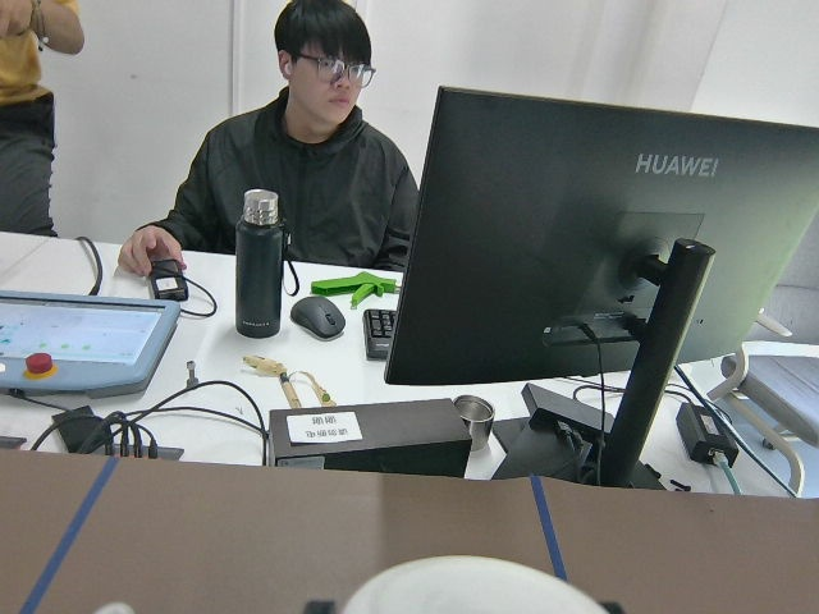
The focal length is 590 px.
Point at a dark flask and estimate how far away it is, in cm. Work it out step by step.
Location: (260, 229)
Endpoints: (261, 189), (261, 337)
Size in pixels = 337 - 189 = 148 px
Physical size: about 23.0 cm
Distance from the camera = focal length * physical size / size in pixels = 590 * 23.0 / 148 = 91.7 cm
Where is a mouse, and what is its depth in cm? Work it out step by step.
Location: (316, 314)
Endpoints: (298, 302), (342, 331)
Size in pixels = sqrt((342 - 298)^2 + (331 - 302)^2) = 53 px
Physical size: about 9.1 cm
Distance from the camera = focal length * physical size / size in pixels = 590 * 9.1 / 53 = 101.3 cm
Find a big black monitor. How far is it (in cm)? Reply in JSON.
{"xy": [558, 204], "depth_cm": 57.8}
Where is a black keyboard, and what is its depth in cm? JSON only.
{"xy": [379, 320], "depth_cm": 100.5}
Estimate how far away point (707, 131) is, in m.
0.59
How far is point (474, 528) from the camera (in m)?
0.53
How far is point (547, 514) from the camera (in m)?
0.55
